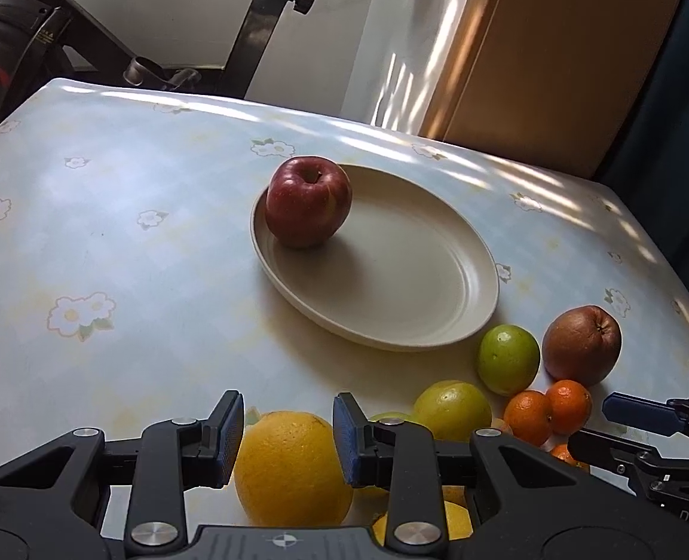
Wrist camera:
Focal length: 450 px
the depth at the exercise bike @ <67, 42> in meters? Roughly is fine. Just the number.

0.66

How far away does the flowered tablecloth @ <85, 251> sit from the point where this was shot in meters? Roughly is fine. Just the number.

0.28

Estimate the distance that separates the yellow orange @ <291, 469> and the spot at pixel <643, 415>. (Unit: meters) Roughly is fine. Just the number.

0.22

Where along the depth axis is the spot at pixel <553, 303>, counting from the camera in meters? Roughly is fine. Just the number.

0.39

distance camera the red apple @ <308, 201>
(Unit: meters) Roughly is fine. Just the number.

0.30

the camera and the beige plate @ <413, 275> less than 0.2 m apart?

No.

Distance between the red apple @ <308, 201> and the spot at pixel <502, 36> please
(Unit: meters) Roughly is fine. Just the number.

0.41

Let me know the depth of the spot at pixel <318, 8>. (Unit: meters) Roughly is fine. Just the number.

0.98

